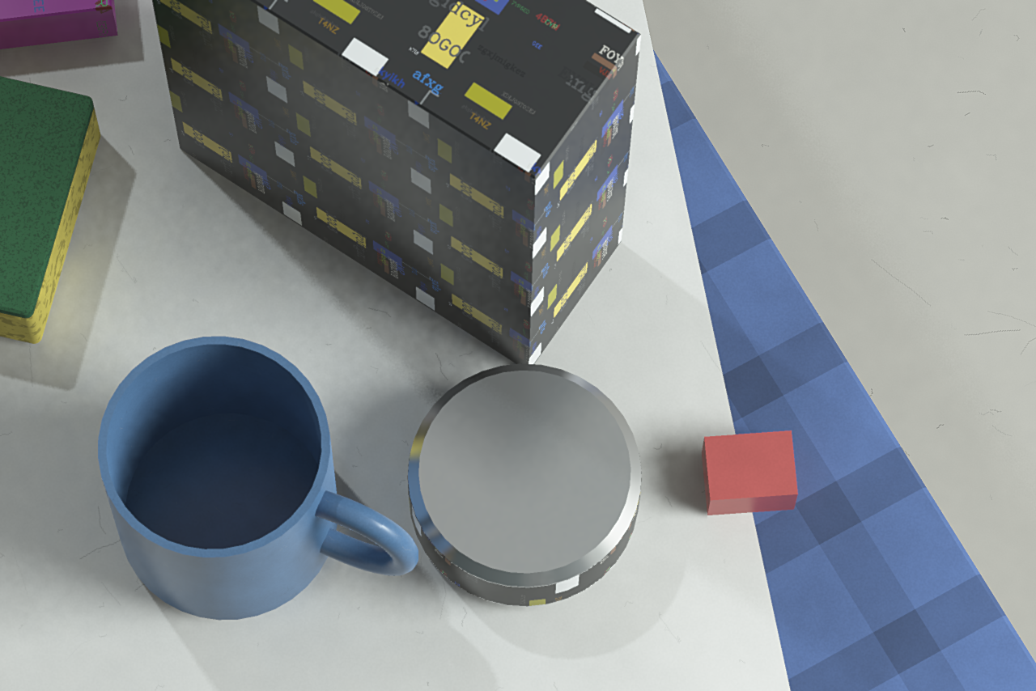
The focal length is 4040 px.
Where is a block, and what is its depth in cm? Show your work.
Position in the image: (749, 472)
Edges: (703, 476), (795, 469)
Apparent size = √((795 - 703)² + (476 - 469)²) = 92 px
Real size ≈ 3.4 cm
Distance = focal length × real size / apparent size = 4040 × 3.4 / 92 = 149.3 cm
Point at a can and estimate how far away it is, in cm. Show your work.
Position in the image: (524, 485)
Edges: (517, 605), (530, 364)
Apparent size = √((530 - 517)² + (605 - 364)²) = 241 px
Real size ≈ 8.8 cm
Distance = focal length × real size / apparent size = 4040 × 8.8 / 241 = 147.5 cm
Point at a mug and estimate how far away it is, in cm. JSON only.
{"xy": [231, 481], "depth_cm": 149.6}
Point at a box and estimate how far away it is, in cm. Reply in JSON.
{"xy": [423, 140], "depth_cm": 136.1}
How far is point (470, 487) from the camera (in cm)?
146.3
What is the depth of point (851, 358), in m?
2.39
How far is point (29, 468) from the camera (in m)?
1.50
